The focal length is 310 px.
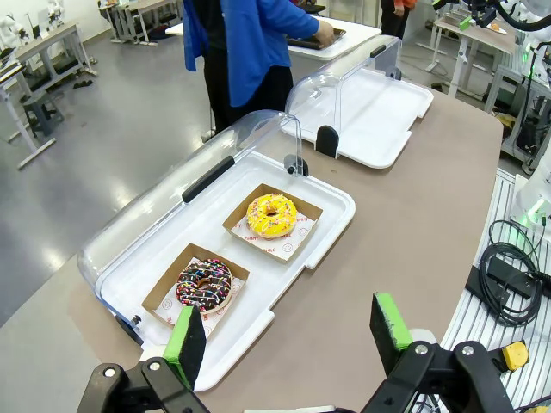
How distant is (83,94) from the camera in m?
2.93

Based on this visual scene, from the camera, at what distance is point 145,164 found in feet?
6.62

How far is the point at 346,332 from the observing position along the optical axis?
0.46 metres

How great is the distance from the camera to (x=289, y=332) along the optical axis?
1.526 feet

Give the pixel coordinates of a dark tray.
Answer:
(306, 40)

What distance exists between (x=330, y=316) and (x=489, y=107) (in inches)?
87.05

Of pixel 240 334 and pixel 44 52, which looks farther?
pixel 44 52

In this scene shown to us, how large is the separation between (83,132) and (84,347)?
2528mm

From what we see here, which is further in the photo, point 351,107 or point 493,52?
point 493,52

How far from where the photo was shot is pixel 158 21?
3.92 metres

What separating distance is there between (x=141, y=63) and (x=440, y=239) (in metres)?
3.83

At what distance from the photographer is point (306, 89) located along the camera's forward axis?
66.5cm

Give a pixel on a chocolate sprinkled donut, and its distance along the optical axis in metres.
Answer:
[205,285], 0.475 metres

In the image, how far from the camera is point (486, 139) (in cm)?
75.2

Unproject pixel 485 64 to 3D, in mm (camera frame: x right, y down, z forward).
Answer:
(2595, -1803, 2914)

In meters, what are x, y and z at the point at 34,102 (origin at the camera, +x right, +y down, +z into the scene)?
(-2.243, -1.012, 2.162)

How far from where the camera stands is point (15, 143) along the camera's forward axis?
8.168 feet

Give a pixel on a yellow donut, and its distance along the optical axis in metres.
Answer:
[271,215], 0.579 metres

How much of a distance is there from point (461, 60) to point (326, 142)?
1.74m

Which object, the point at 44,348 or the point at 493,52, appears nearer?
the point at 44,348
